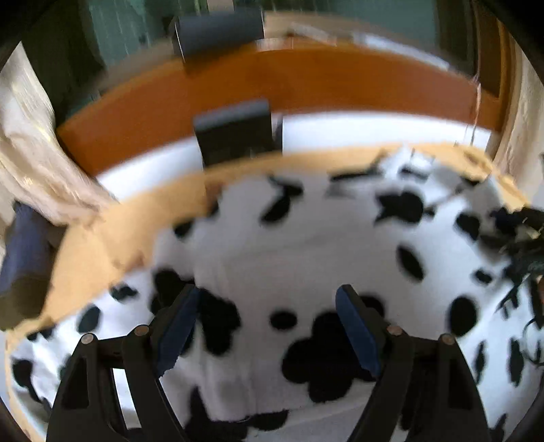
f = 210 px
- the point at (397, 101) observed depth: 24 centimeters
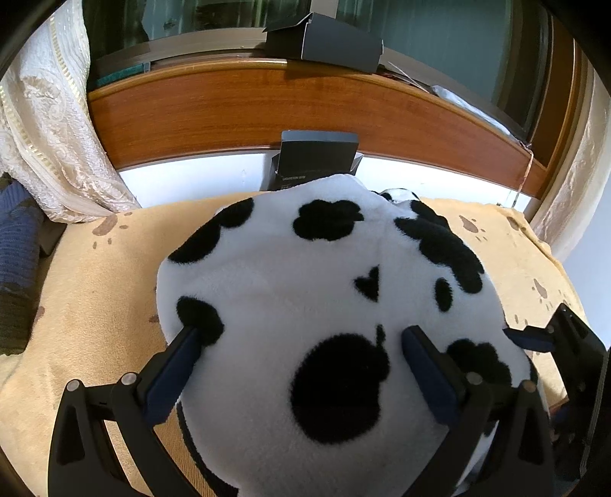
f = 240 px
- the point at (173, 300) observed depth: 11 centimeters
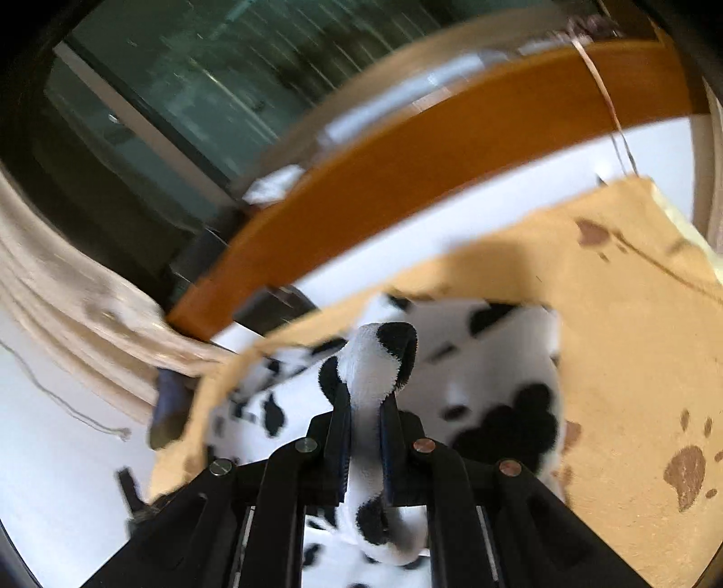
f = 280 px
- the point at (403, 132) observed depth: 23 centimeters
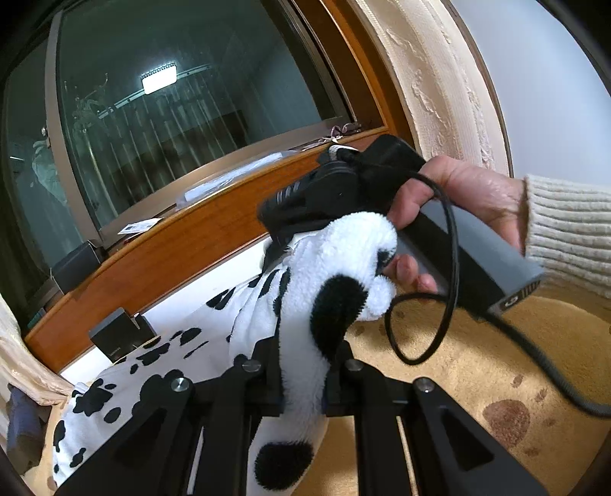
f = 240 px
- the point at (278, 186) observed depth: 41 centimeters
